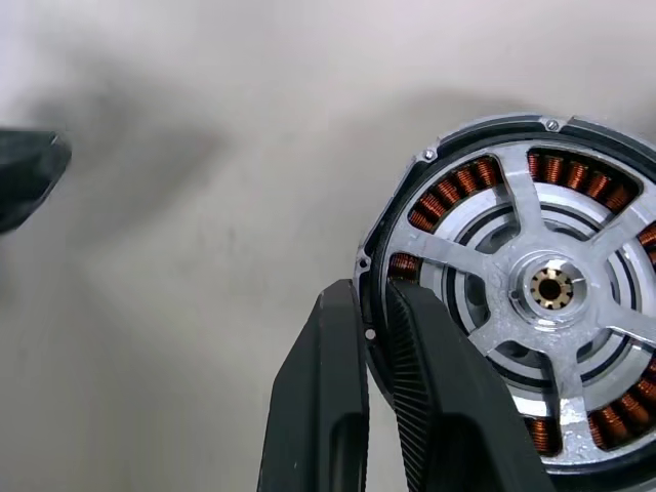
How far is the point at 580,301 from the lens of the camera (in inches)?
3.45

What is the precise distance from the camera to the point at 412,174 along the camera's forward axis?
0.100 m

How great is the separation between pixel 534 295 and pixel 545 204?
0.91 inches

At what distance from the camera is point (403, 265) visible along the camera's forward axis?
0.098 metres

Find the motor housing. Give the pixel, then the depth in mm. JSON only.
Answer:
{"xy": [532, 297], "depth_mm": 87}

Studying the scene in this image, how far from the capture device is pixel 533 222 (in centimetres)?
9.1

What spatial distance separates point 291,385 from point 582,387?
0.210 feet

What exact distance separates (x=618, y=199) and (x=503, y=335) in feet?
0.140

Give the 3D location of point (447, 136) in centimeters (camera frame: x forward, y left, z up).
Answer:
(9.9, -3.0, 2.7)

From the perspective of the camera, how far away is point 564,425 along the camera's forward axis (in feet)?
0.277

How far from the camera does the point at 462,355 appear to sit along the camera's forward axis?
67mm

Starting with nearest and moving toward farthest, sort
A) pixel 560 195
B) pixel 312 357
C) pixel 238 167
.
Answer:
pixel 312 357
pixel 560 195
pixel 238 167

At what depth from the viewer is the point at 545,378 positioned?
0.090 m

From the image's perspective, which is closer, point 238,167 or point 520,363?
point 520,363

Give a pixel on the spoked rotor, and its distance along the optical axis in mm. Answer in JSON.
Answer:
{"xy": [559, 292], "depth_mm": 88}

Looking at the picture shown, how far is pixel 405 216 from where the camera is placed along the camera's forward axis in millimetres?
97

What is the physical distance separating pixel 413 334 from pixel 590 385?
0.048 metres

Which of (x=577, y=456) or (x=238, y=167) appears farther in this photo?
(x=238, y=167)

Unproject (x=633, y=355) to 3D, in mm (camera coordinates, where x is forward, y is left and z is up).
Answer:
(89, -68, -24)
